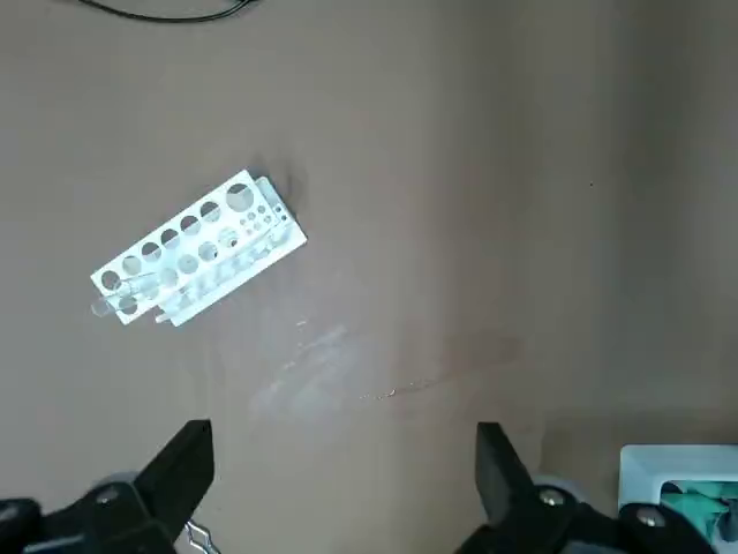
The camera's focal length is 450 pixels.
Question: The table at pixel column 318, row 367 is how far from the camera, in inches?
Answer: 24.5 inches.

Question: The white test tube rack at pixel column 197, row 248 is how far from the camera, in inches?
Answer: 19.7 inches.

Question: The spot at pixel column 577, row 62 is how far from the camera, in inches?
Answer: 21.7 inches.

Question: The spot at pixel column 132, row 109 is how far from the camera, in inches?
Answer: 22.5 inches.

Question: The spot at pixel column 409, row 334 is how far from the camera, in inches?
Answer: 24.1 inches.

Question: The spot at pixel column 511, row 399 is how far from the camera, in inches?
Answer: 24.5 inches.

